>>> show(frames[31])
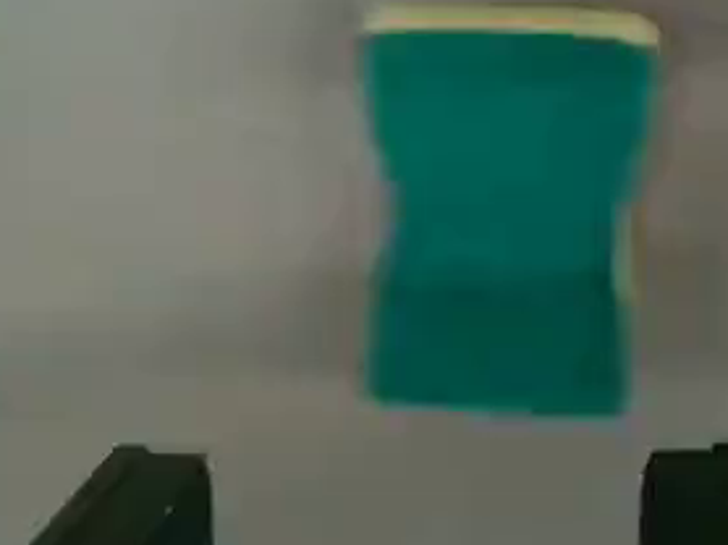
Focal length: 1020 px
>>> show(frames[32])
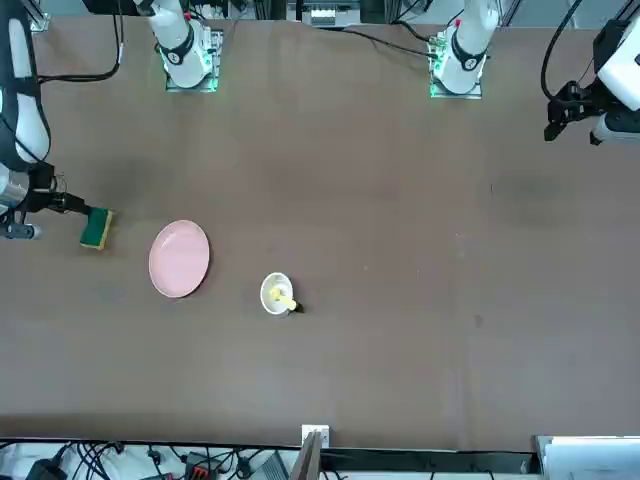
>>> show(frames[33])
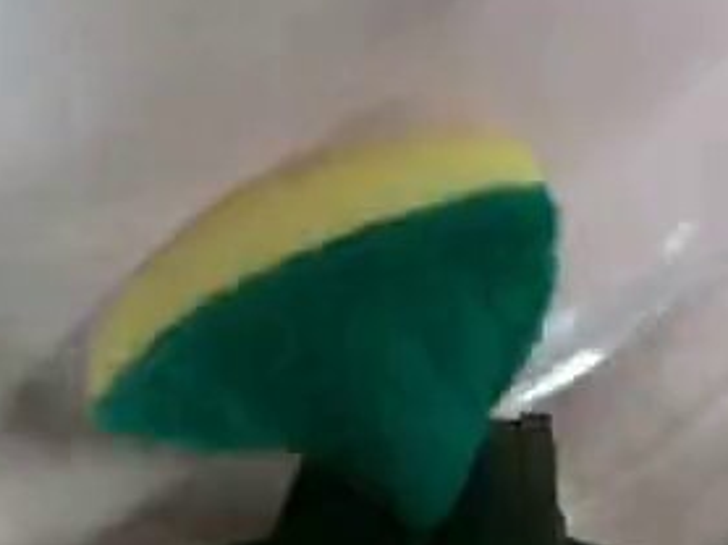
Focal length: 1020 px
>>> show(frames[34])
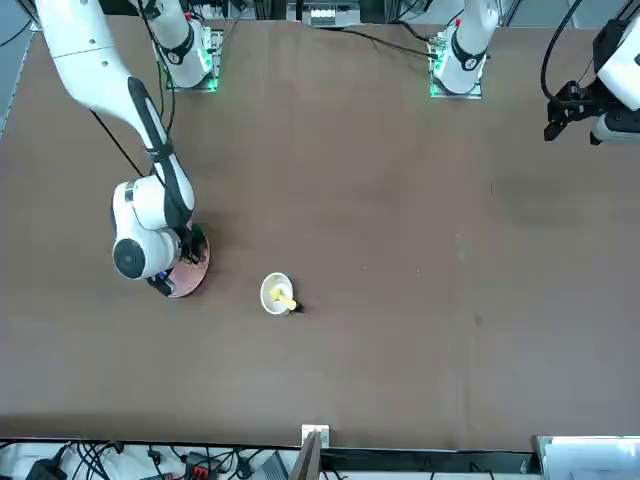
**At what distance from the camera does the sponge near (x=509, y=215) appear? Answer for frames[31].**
It's roughly 25.1 centimeters from the lens.

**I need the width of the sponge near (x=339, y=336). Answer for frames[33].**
It measures about 5.5 centimeters.

